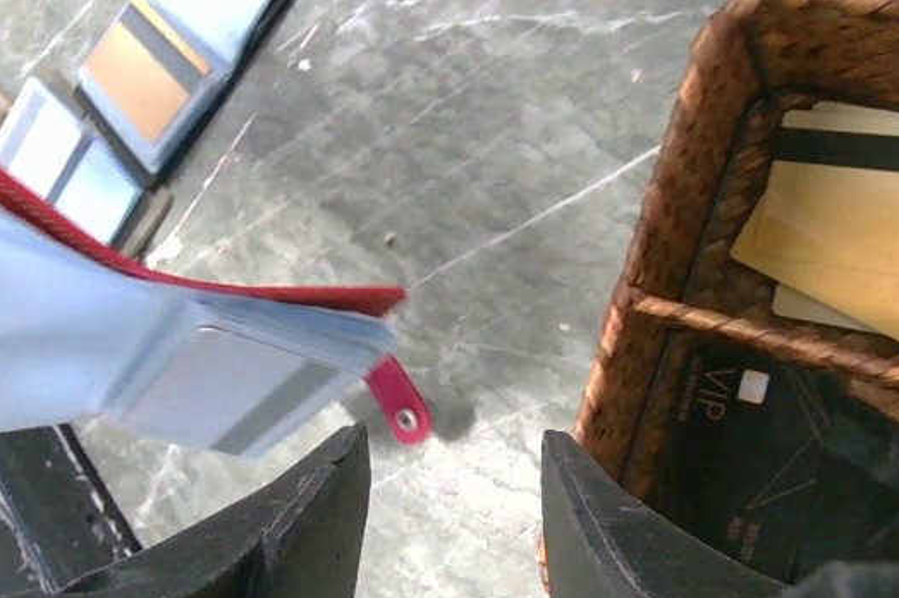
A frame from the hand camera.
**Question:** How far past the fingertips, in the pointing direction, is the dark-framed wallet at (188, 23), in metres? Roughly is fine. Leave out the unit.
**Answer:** 0.32

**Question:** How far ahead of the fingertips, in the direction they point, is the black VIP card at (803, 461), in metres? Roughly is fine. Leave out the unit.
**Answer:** 0.06

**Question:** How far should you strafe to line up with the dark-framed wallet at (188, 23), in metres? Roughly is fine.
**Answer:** 0.16 to the left

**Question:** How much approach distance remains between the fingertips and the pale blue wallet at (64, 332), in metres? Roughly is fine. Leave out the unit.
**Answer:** 0.06

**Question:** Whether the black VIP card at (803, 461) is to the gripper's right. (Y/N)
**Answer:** Y

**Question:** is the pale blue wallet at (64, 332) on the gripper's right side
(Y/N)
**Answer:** N

